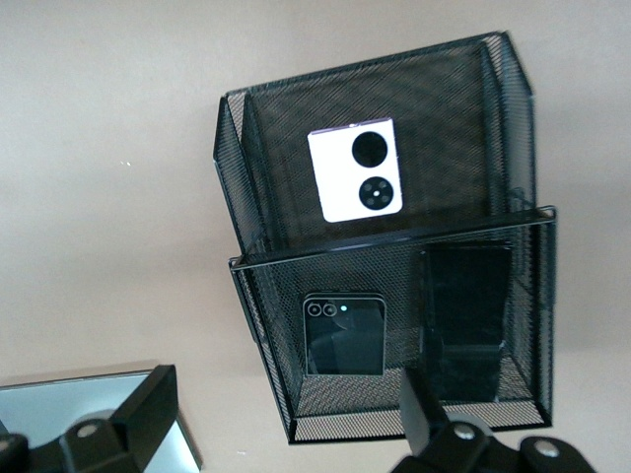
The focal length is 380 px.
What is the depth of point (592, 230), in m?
0.42
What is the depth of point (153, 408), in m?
0.13
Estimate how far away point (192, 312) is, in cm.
51.7
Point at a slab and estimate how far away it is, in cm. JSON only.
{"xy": [462, 306], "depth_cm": 31.9}
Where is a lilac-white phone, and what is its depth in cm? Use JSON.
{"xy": [356, 184], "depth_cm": 35.1}
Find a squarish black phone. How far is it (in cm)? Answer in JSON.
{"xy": [344, 335], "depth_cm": 34.5}
